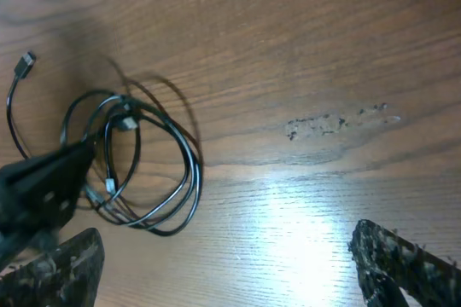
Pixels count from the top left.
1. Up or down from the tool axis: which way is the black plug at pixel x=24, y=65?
Up.
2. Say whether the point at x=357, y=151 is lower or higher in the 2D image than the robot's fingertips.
Higher.
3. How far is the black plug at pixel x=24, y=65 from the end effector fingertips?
383 millimeters.
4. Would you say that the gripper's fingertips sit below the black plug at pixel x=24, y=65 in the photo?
Yes.
